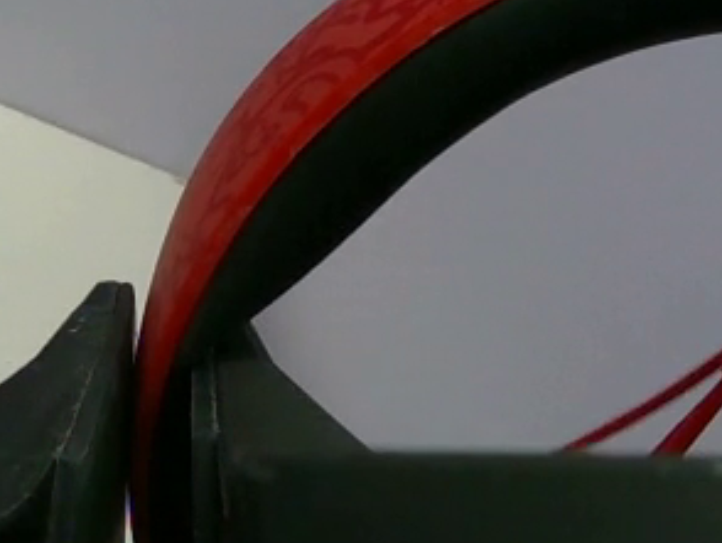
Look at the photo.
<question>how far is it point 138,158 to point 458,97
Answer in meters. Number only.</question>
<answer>0.947</answer>
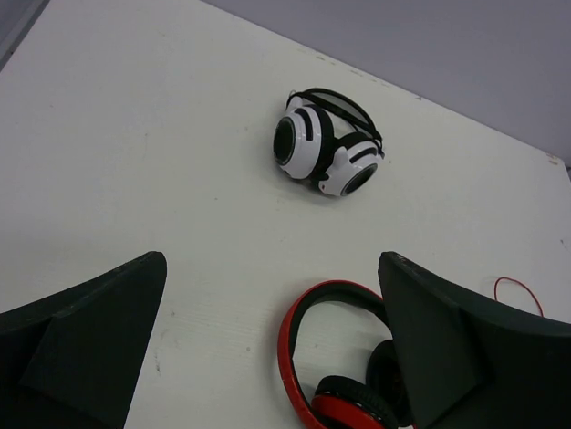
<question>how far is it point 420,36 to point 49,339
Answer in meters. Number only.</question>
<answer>0.717</answer>
